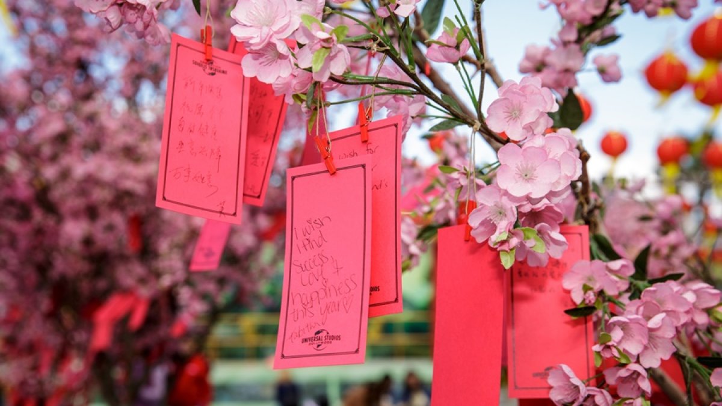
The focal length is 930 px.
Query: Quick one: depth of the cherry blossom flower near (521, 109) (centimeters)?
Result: Looks like 63.4 centimeters.
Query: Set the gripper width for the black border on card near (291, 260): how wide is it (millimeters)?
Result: 53 millimeters wide.
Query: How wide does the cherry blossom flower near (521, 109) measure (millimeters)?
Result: It measures about 48 millimeters.
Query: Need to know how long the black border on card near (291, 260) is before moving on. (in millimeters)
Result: I'd say 130 millimeters.
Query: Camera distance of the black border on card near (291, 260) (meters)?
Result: I'd estimate 0.656 meters.
